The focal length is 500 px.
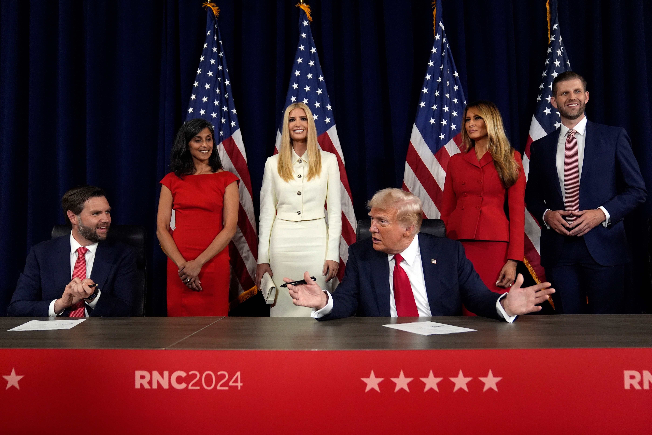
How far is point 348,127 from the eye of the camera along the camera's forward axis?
4.06 m

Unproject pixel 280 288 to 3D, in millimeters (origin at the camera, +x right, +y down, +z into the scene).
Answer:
(-275, 427, 3014)

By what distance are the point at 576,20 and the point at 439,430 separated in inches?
156

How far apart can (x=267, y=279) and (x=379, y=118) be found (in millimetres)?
1712

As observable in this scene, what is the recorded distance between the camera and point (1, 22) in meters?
4.19

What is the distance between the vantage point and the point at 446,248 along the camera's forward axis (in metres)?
2.10

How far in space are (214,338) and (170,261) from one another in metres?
1.93

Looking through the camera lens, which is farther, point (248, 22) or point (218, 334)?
point (248, 22)

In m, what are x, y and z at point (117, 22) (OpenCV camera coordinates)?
(-1.72, -1.60, 4.14)

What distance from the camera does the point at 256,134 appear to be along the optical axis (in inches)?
157

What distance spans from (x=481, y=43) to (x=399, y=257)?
105 inches

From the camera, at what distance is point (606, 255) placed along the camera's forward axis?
2681 mm

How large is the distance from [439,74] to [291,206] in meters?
1.64

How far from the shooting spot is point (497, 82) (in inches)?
153

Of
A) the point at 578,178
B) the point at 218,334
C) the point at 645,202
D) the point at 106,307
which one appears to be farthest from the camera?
the point at 645,202

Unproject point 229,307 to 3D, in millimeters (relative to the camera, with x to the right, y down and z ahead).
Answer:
(-688, 638, 3592)

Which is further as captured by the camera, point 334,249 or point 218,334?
point 334,249

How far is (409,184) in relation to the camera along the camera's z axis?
3675 millimetres

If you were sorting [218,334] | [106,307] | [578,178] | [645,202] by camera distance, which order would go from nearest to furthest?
1. [218,334]
2. [106,307]
3. [578,178]
4. [645,202]

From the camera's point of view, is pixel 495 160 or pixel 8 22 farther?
pixel 8 22

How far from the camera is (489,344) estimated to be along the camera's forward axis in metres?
1.27

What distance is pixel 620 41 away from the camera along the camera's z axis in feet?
12.6

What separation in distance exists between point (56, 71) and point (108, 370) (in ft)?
12.4
